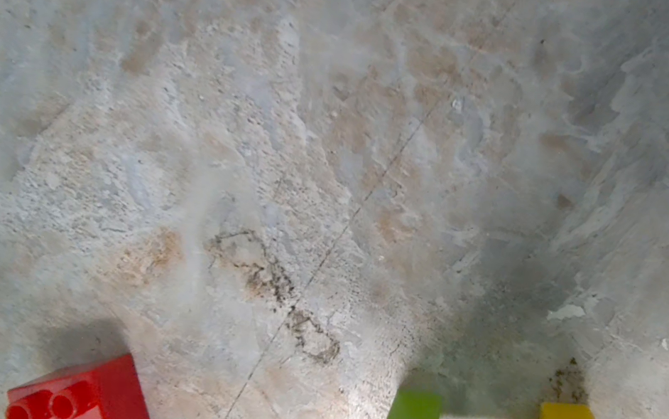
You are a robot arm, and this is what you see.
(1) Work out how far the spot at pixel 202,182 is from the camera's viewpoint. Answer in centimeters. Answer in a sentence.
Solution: Seen from the camera, the spot at pixel 202,182 lies at a depth of 17.3 centimeters.
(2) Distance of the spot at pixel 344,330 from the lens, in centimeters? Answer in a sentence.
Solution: From the viewpoint of this photo, the spot at pixel 344,330 is 16.1 centimeters away.
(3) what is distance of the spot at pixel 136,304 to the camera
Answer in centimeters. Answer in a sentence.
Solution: Measured from the camera, the spot at pixel 136,304 is 18.0 centimeters away.
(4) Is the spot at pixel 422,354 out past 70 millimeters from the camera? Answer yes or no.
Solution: Yes
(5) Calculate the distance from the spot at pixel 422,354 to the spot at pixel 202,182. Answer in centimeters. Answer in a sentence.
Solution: The straight-line distance between the spot at pixel 422,354 and the spot at pixel 202,182 is 9.2 centimeters.
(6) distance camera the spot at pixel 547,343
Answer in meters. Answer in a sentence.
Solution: In camera coordinates, the spot at pixel 547,343 has a depth of 0.145 meters.
